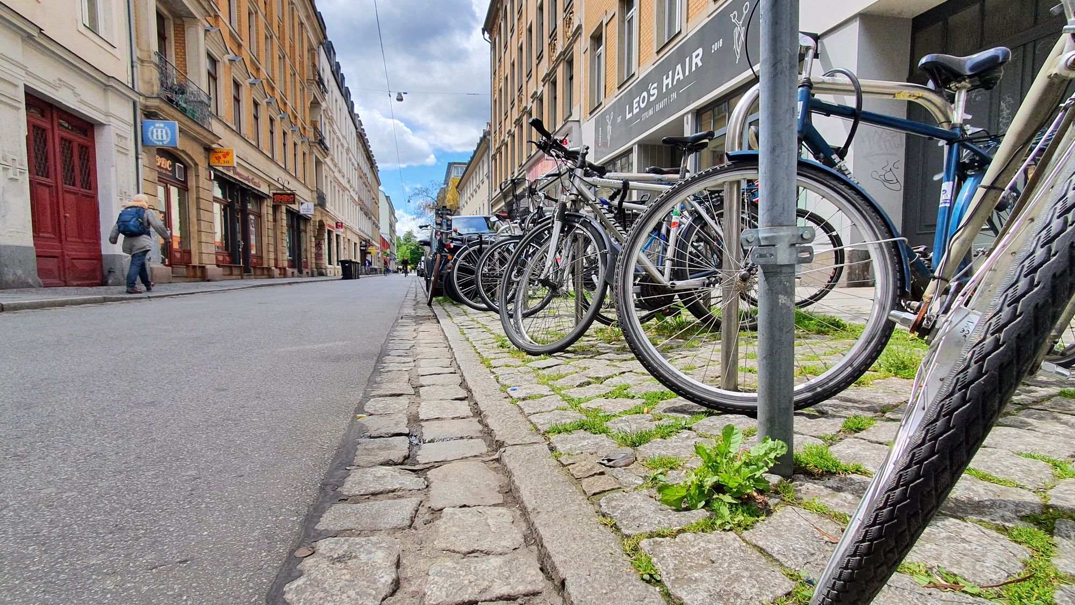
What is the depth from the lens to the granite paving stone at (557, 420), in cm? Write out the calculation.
Edges: (533, 424), (583, 414)
Actual size across the view ~ 22.0 cm
Size in pixels = sqrt((583 - 533)**2 + (424 - 414)**2) = 51 px
Focal length ~ 560 px
Distance = focal length * actual size / size in pixels = 560 * 22.0 / 51 = 241.6 cm
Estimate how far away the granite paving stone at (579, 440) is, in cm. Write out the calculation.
Edges: (550, 444), (616, 443)
Actual size across the view ~ 24.4 cm
Size in pixels = sqrt((616 - 550)**2 + (444 - 443)**2) = 66 px
Distance = focal length * actual size / size in pixels = 560 * 24.4 / 66 = 207.0 cm
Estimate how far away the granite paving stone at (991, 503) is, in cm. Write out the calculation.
Edges: (952, 489), (1040, 512)
Actual size across the view ~ 23.4 cm
Size in pixels = sqrt((1040 - 952)**2 + (512 - 489)**2) = 91 px
Distance = focal length * actual size / size in pixels = 560 * 23.4 / 91 = 144.0 cm
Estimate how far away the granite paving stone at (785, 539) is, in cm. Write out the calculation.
Edges: (743, 532), (821, 572)
Actual size across the view ~ 20.8 cm
Size in pixels = sqrt((821 - 743)**2 + (572 - 532)**2) = 88 px
Distance = focal length * actual size / size in pixels = 560 * 20.8 / 88 = 132.4 cm
